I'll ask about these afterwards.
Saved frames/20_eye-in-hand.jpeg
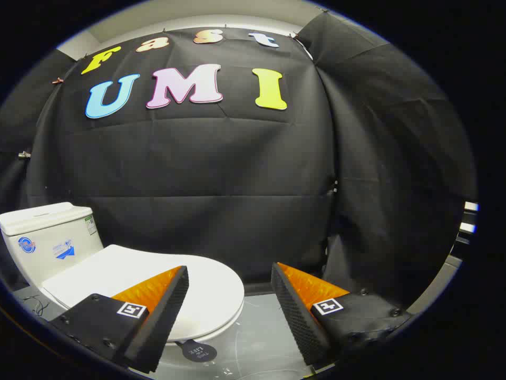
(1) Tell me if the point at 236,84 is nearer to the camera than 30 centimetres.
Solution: No
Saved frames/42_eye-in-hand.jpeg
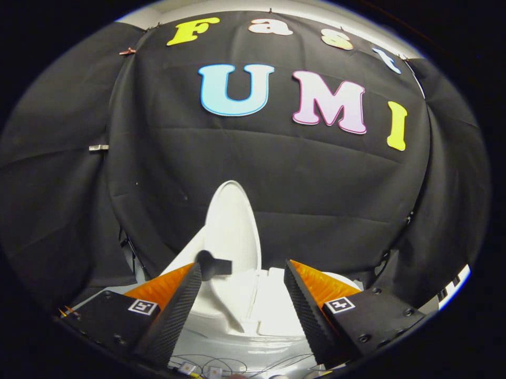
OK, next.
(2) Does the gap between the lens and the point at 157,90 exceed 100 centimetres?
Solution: No
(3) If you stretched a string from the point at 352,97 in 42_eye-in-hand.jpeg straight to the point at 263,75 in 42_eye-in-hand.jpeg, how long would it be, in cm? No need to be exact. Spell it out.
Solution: Forty-three centimetres
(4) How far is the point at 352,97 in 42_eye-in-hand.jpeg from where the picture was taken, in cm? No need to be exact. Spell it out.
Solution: Sixty-one centimetres
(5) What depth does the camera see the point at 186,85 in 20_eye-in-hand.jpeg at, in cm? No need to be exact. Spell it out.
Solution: Sixty-four centimetres
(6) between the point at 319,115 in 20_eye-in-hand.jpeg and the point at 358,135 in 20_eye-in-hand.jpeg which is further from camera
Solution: The point at 319,115 in 20_eye-in-hand.jpeg
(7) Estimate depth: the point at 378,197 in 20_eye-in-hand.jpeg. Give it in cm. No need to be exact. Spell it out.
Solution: Sixty centimetres
